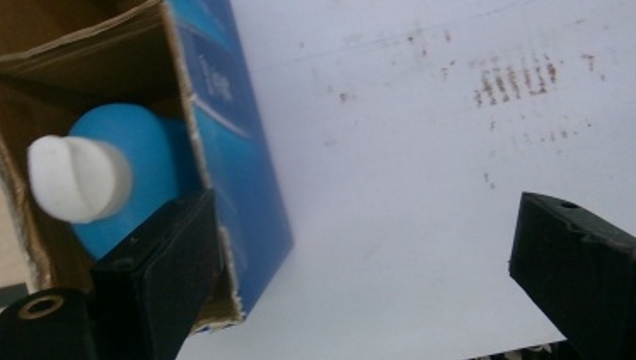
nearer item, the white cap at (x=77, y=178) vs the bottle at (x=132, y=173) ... white cap
